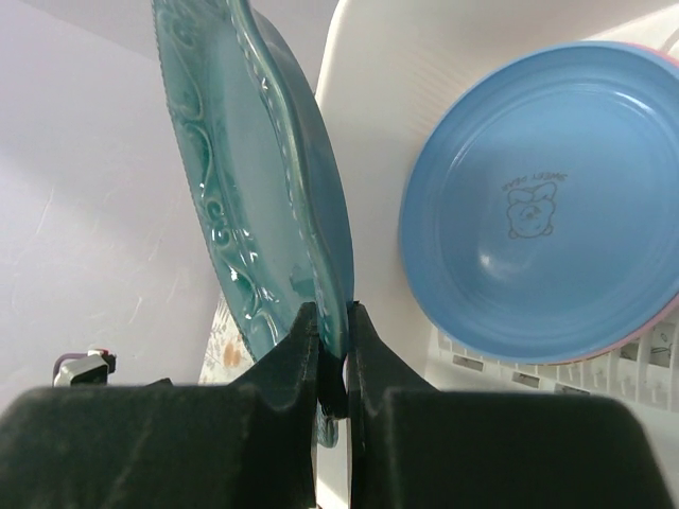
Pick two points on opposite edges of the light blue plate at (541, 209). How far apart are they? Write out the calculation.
Physical span ≈ 19.8 cm
Opposite edges: (539, 52), (539, 362)
Span in pixels = 362 - 52 = 310 px
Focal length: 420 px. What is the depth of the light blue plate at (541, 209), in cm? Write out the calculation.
Distance from the camera = focal length · physical span / span in pixels = 420 · 19.8 / 310 = 26.8 cm
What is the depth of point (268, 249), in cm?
21.4
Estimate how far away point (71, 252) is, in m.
0.746
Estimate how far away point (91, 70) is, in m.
0.722
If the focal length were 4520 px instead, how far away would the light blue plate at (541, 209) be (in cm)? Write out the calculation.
Distance from the camera = focal length · physical span / span in pixels = 4520 · 19.8 / 310 = 288.7 cm
